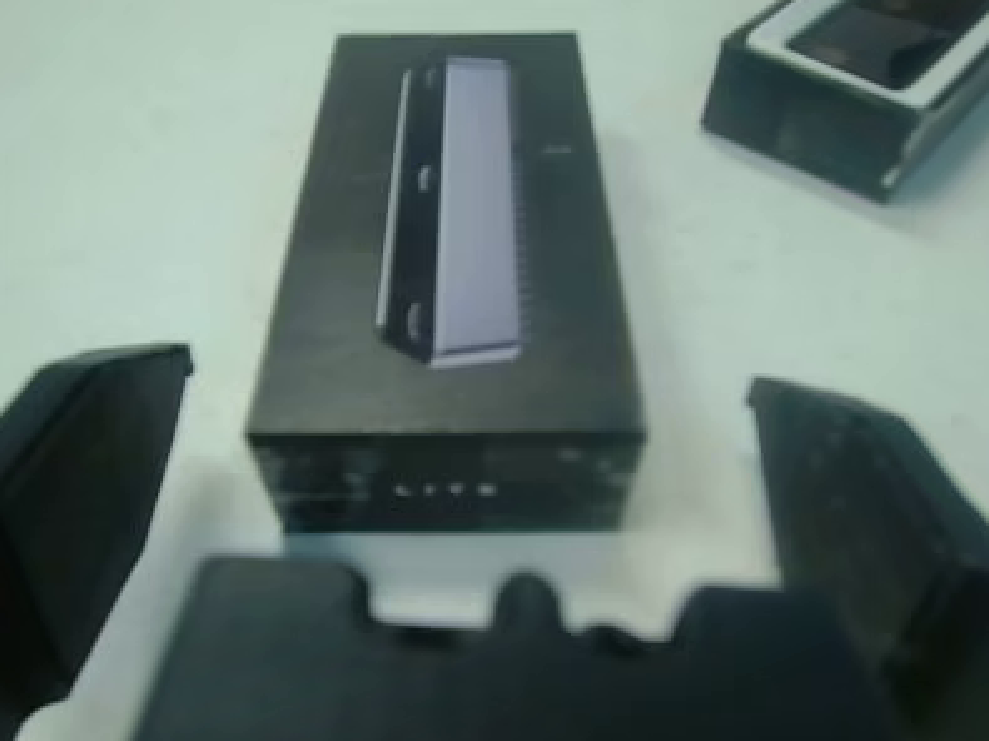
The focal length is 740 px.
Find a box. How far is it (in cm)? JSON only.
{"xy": [446, 384], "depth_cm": 10.1}
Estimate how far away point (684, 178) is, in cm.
17.1
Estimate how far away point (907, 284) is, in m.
0.15
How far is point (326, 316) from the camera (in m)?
0.11
